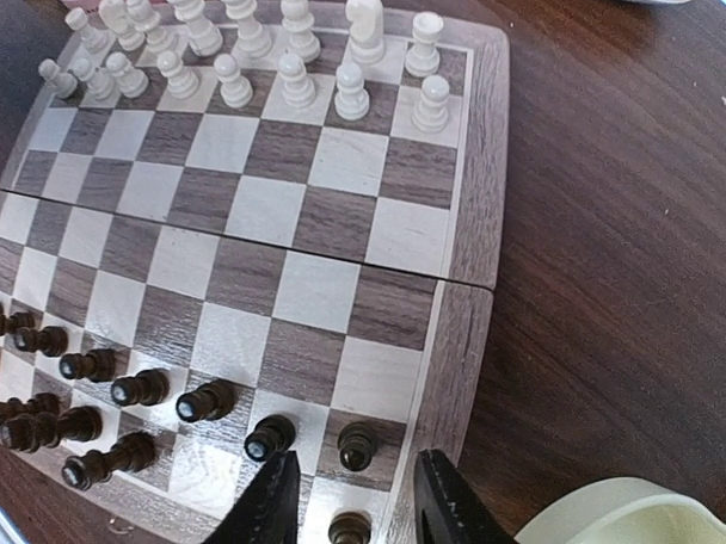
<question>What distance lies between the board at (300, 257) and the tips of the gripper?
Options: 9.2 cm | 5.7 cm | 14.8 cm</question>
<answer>9.2 cm</answer>
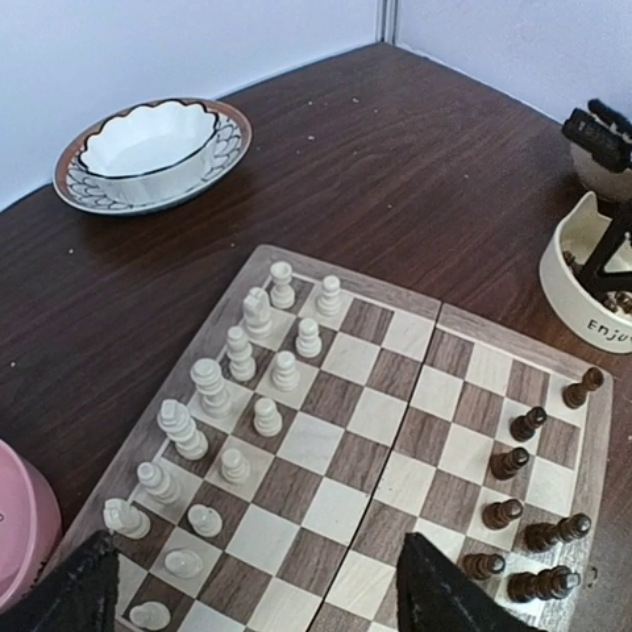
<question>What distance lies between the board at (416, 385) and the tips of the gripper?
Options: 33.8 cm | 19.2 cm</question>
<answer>19.2 cm</answer>
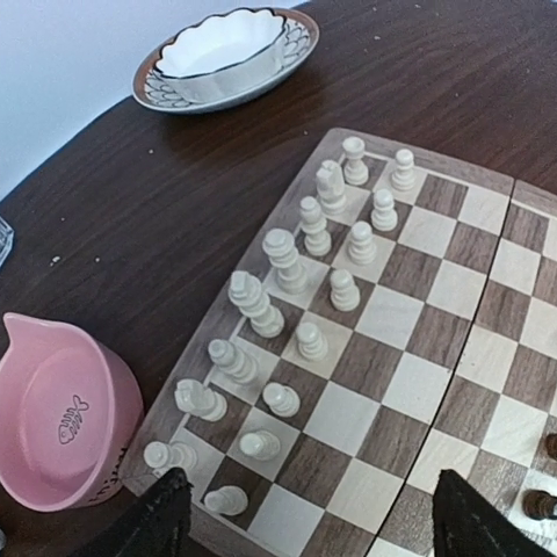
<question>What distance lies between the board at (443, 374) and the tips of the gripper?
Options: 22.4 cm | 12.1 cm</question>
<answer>12.1 cm</answer>
